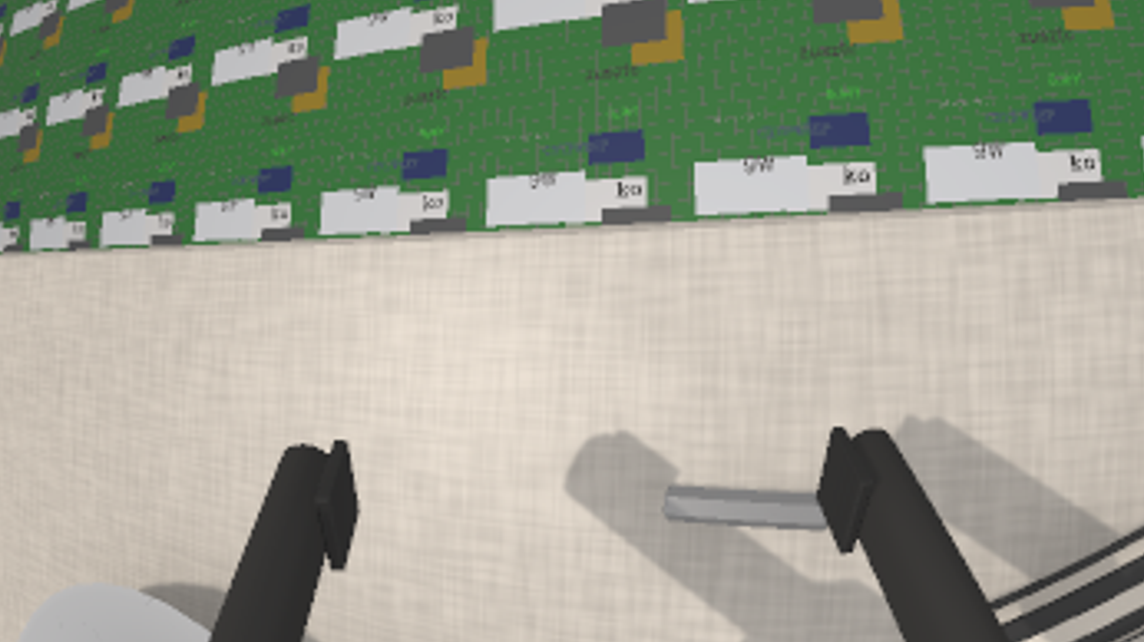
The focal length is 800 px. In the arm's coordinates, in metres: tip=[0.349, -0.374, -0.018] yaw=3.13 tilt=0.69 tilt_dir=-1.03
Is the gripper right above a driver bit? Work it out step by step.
Driver bit: pixel (745, 507)
Where the gripper would land, going straight down: (648, 455)
Offset right in the picture ≈ 0.021 m
Offset up in the picture ≈ -0.011 m
Picture right, in the arm's axes = (cos(yaw), sin(yaw)) = (cos(3.13), sin(3.13)) = (-1.000, 0.012)
Picture up, in the arm's axes = (-sin(yaw), cos(yaw)) = (-0.012, -1.000)
Move = offset right * picture right + offset up * picture up = 0.021 * (-1.000, 0.012) + (-0.011) * (-0.012, -1.000) = (-0.021, 0.011) m
Target = tip + move = (0.349, -0.374) + (-0.021, 0.011) = (0.328, -0.363) m
Distance to move = sqrt((-0.021)^2 + 0.011^2) = 0.024 m
Lined up (within 0.02 m)? 0.024 >= 0.02, so no
